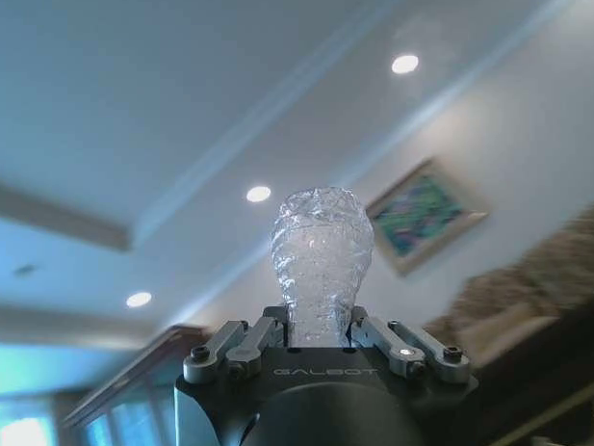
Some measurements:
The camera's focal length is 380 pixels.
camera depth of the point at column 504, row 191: 2.30 m
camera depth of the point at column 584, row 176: 2.12 m
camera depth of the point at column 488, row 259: 2.25 m
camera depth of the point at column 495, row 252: 2.24 m
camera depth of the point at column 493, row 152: 2.40 m
